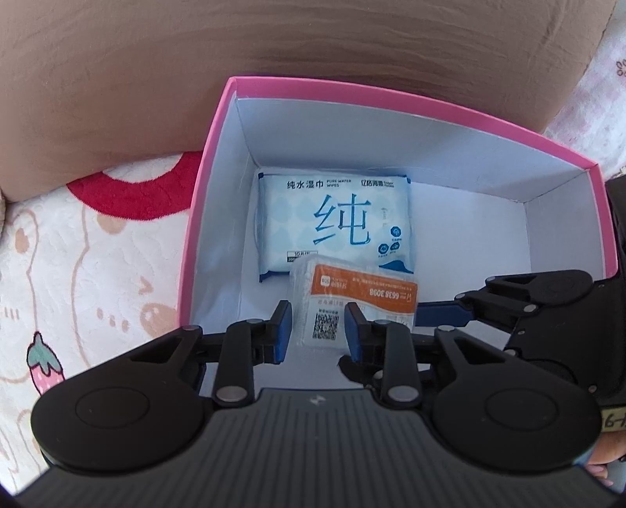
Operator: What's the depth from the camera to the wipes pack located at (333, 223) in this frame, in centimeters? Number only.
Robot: 21.2
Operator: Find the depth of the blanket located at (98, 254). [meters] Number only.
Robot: 0.209
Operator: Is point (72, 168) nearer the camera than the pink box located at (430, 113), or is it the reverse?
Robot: pink box located at (430, 113)
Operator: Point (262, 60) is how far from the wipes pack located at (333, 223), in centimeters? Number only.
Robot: 12.2
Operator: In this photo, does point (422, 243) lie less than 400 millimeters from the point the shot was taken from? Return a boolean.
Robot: true
